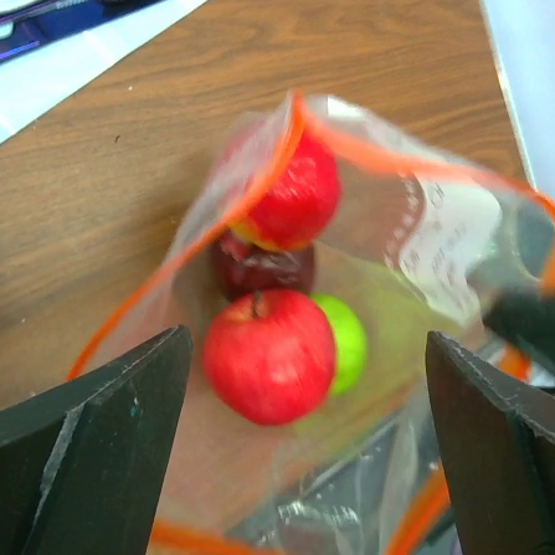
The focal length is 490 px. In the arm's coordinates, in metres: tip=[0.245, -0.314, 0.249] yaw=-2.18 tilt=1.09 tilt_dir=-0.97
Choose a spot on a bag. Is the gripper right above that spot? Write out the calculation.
Bag: pixel (323, 477)
Where the gripper would land: (131, 334)
Offset right in the image ≈ 0.165 m
Offset up in the image ≈ -0.124 m
Image right, in the arm's axes = (cos(yaw), sin(yaw)) = (cos(-2.18), sin(-2.18)) = (-0.572, -0.820)
Image up, in the arm's axes = (-sin(yaw), cos(yaw)) = (0.820, -0.572)
Move = offset right × image right + offset up × image up = 0.165 × (-0.572, -0.820) + (-0.124) × (0.820, -0.572) = (-0.196, -0.064) m
Target = tip + move = (0.245, -0.314) + (-0.196, -0.064) = (0.049, -0.378) m
Distance to move = √((-0.196)² + (-0.064)²) = 0.206 m
Lined up (within 0.02 m)? 0.206 ≥ 0.02, so no
